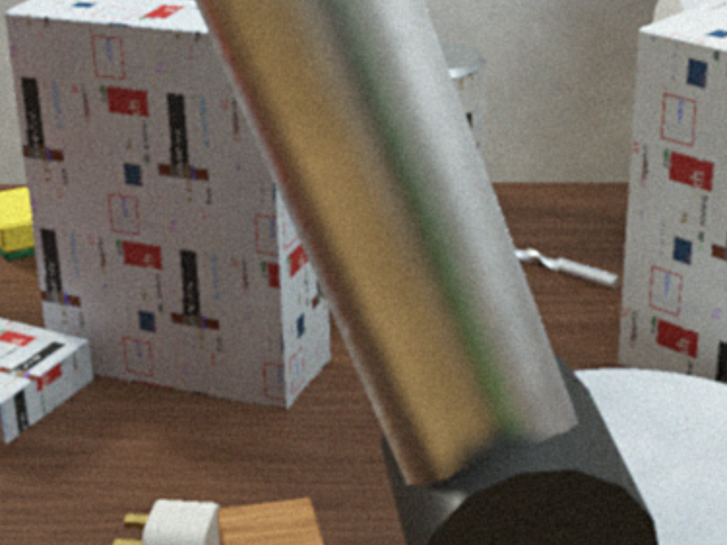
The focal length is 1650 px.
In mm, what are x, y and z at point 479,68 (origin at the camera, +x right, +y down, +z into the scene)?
(77, -136, 1119)

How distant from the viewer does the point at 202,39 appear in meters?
0.846

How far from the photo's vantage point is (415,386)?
22.31 inches

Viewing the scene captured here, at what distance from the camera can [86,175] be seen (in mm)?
908

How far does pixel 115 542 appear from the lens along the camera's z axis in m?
0.783

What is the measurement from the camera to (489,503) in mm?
569

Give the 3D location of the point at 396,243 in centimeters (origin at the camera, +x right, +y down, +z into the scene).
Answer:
(1.1, -0.9, 53.9)

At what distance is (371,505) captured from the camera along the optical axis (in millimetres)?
835

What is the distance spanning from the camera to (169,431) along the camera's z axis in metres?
0.905

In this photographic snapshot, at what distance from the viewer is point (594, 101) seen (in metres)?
1.402

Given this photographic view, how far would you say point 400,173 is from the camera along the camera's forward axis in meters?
0.530
